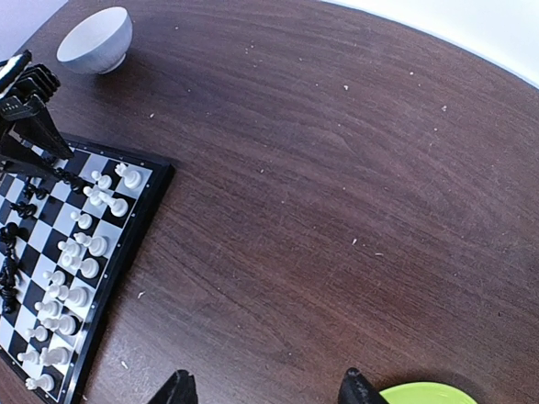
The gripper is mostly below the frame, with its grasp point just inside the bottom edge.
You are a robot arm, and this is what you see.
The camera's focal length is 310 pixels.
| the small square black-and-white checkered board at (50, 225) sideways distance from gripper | left: 9.2 inches |
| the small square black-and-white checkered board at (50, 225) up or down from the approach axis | down |
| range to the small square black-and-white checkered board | 11.5 inches |
